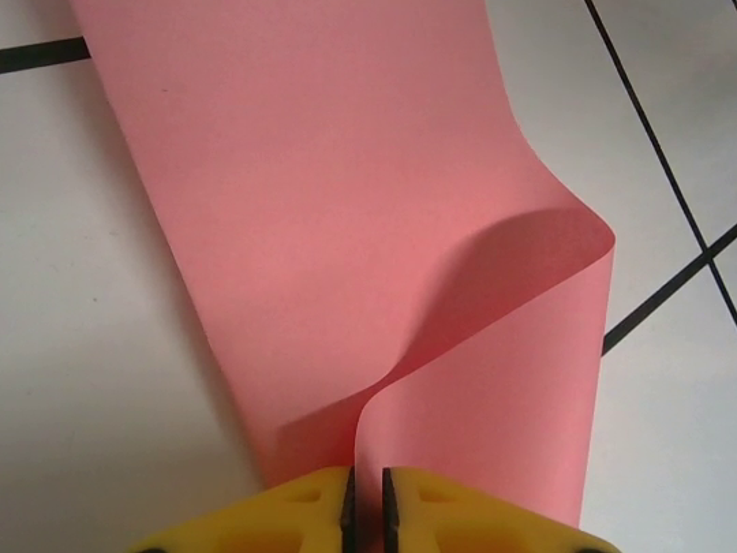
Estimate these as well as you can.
What's the distance to the table @ [38, 303] from the camera position? No need to be exact. Say it as you would aloud.
Seventy-nine millimetres.
depth check: the point at [715, 380] vs the point at [546, 283], which is farther
The point at [715, 380].
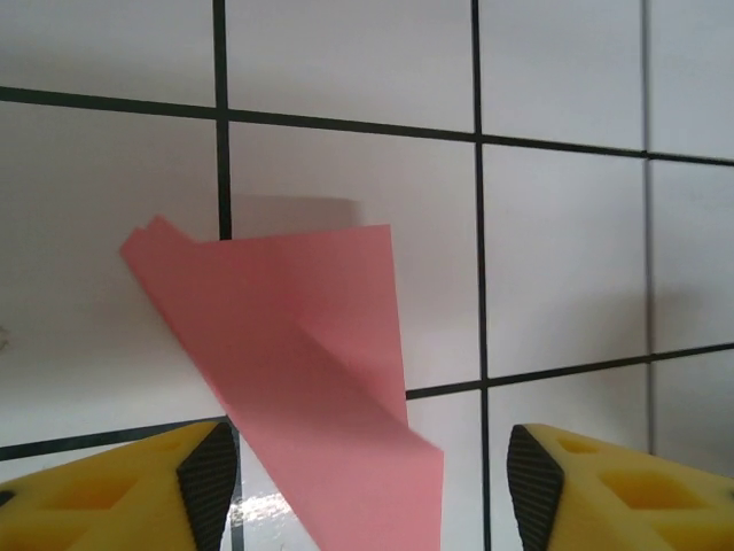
What's the distance to the folded pink paper @ [298, 369] from the camera position? No need to be exact. Say it as you would aloud.
One hundred fifty-two millimetres.
depth check: the point at [216, 365] vs the point at [434, 239], which is farther
The point at [434, 239].
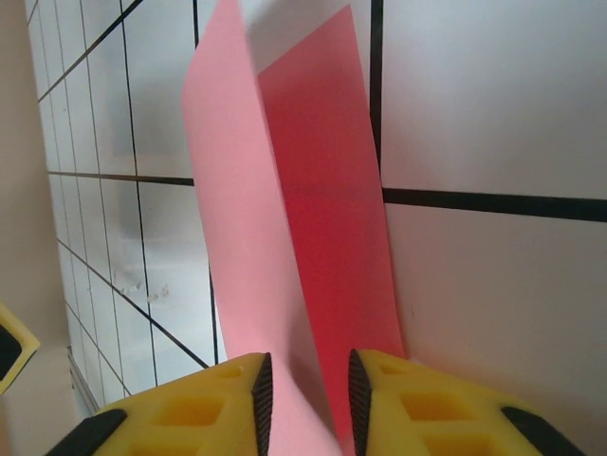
What's the distance to the point at [324, 84] from the camera position? No need to be exact. Say it as you would aloud.
One hundred ten millimetres.
depth check: the point at [30, 30] vs the point at [517, 43], which is farther
The point at [30, 30].
